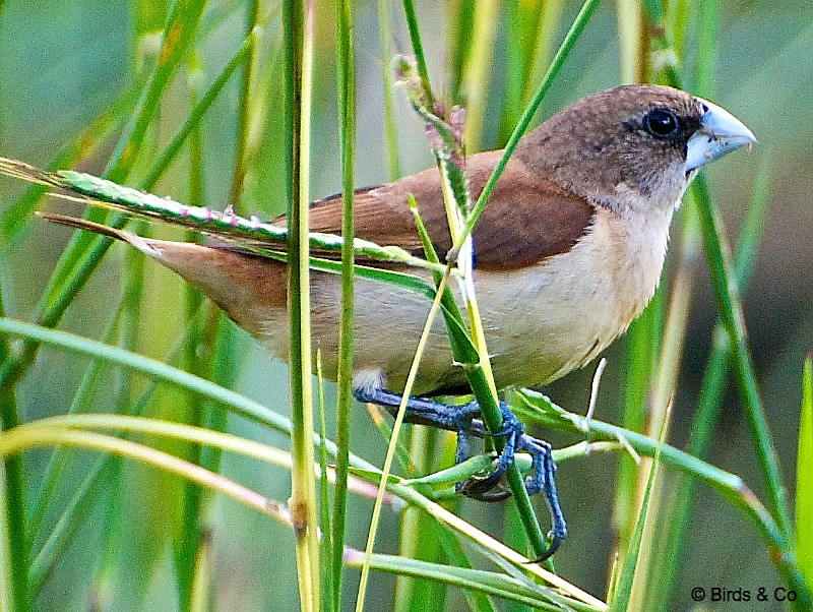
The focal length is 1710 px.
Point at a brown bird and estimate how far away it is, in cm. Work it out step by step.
Location: (524, 258)
Endpoints: (270, 345), (753, 141)
Size in the image = sqrt((753 - 270)^2 + (345 - 141)^2) = 524 px
Real size: about 8.3 cm
Distance = focal length * real size / size in the image = 1710 * 8.3 / 524 = 27.1 cm
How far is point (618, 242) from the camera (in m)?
0.279
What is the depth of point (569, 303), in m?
0.264
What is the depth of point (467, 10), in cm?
23.4
